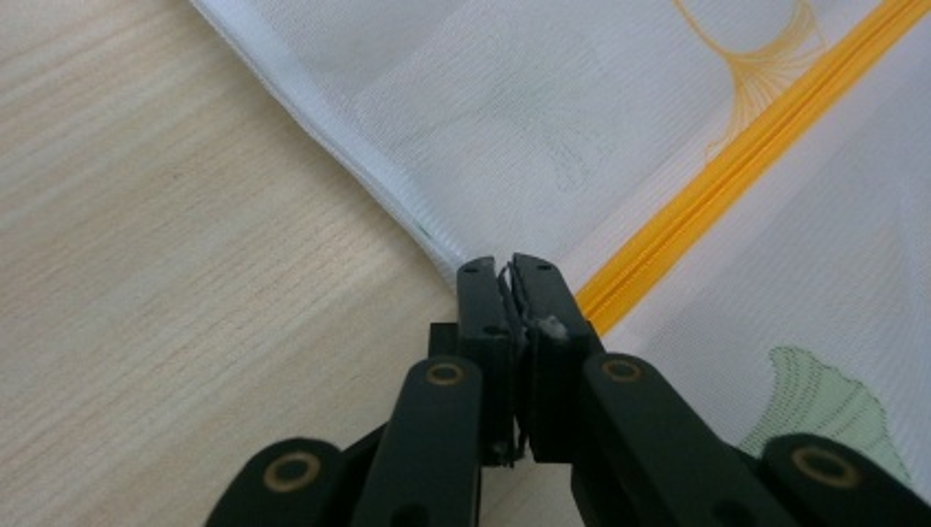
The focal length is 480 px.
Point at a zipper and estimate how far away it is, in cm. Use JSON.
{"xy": [747, 143], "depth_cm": 14.0}
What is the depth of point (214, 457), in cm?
9.9
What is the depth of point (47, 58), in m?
0.112
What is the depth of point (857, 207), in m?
0.143
